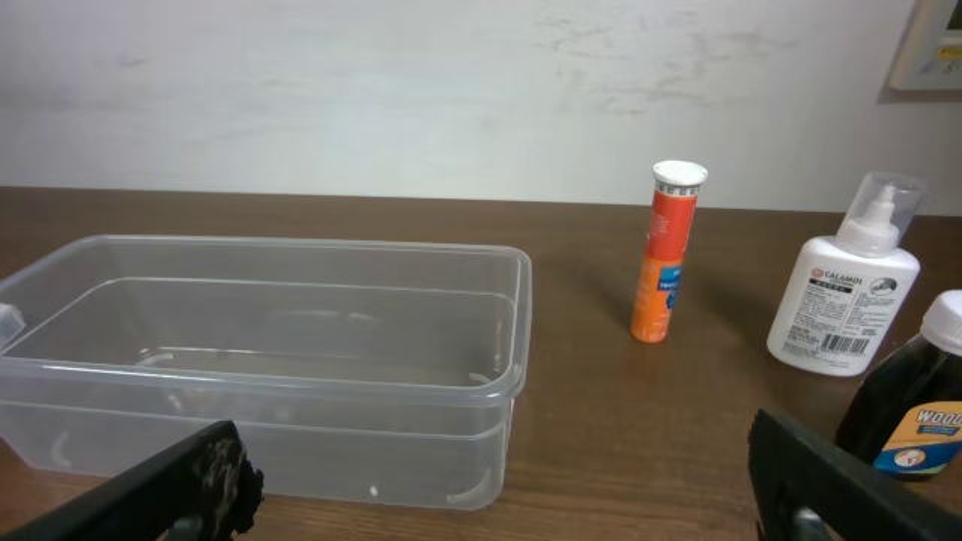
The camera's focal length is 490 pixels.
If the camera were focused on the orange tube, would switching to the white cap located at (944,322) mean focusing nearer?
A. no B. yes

B

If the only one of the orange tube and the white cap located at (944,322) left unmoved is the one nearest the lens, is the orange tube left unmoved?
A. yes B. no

B

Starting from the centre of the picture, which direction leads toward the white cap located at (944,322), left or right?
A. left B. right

B

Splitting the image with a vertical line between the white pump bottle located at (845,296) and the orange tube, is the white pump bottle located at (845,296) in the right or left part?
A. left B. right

B

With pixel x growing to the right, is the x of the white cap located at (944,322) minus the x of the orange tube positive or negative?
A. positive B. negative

A

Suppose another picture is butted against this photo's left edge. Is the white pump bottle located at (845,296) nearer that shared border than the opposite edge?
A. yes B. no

B

